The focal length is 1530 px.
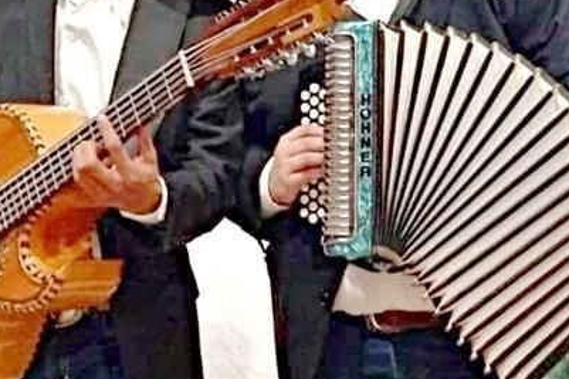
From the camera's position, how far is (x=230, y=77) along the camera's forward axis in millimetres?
1957

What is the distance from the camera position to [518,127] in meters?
1.75

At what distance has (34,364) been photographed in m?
2.03

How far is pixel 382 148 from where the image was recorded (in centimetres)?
180

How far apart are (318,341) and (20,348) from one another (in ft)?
1.30

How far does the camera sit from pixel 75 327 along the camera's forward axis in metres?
2.02

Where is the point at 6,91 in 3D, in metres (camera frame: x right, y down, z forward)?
(-0.37, -0.13, 2.05)

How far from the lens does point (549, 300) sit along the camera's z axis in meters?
1.74

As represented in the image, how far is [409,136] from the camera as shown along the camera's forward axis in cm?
178

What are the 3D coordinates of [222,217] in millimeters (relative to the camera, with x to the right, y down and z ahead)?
(-82, 37, 2007)

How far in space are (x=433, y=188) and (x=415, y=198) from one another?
30 millimetres

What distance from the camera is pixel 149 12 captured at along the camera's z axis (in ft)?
6.62

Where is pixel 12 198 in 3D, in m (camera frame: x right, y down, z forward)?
(-0.35, 0.01, 1.97)

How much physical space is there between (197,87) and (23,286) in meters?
0.34

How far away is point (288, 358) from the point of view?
199 cm

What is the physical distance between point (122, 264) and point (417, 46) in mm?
497

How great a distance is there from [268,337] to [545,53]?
1.69 ft

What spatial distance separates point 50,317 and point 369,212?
469 millimetres
